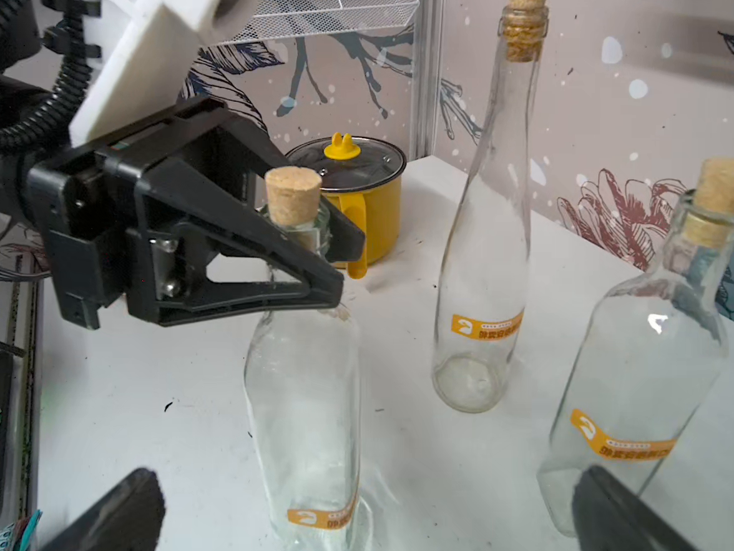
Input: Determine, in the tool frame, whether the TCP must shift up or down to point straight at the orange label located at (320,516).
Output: down
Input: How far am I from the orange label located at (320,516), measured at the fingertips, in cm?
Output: 18.7
